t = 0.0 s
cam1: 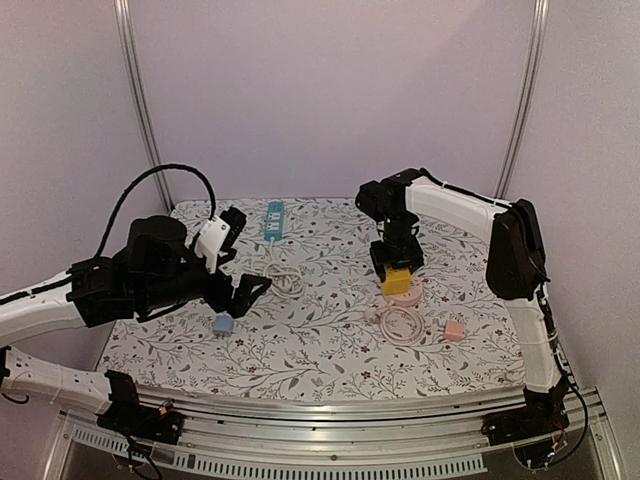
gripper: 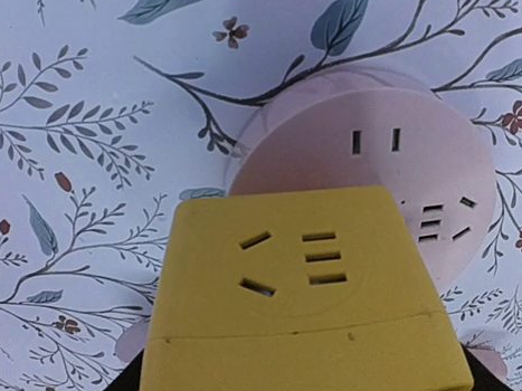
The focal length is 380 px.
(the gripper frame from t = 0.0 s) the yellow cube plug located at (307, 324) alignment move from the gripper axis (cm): right by 0.0, up by 3.1
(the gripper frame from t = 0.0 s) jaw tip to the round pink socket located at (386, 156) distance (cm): 5.9
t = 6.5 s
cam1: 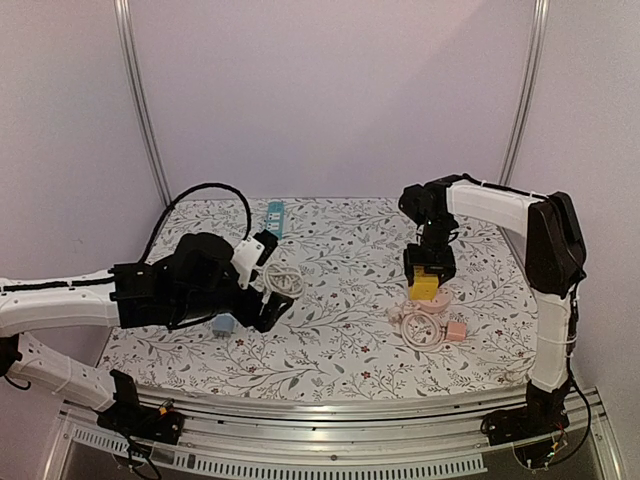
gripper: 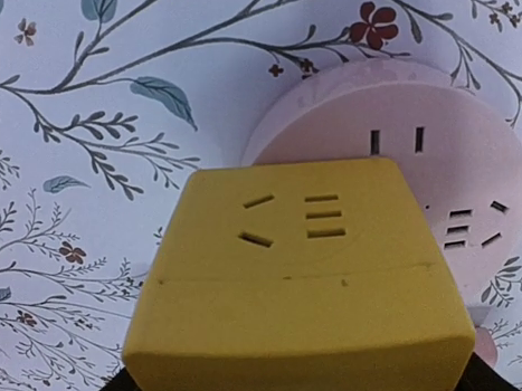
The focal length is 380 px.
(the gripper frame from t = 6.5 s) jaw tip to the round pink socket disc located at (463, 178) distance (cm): 6.5
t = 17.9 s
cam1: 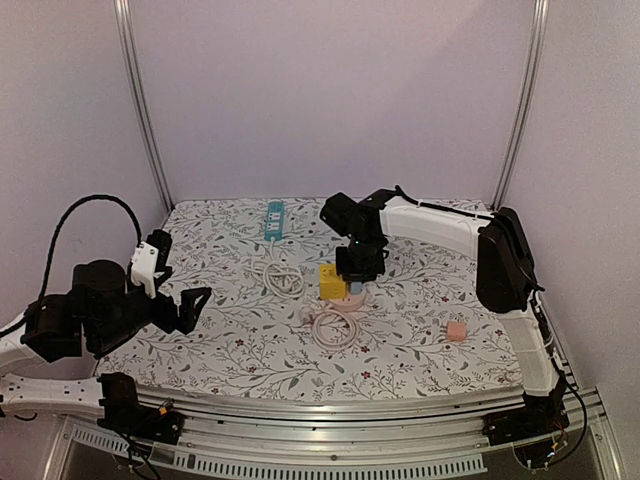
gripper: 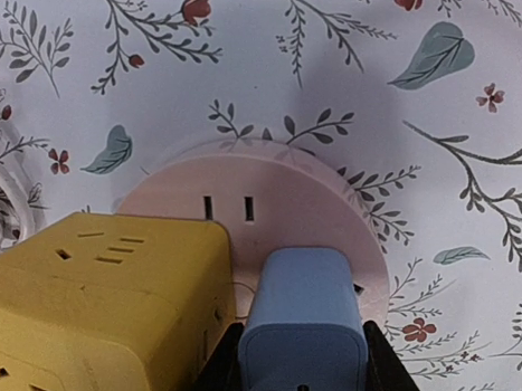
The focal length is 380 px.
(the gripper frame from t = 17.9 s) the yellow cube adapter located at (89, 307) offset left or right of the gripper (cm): left by 4.2
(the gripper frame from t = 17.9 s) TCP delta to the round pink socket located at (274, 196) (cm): left by 0.8, up by 2.7, forward by 3.1
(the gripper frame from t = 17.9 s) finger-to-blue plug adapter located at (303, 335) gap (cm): 2.6
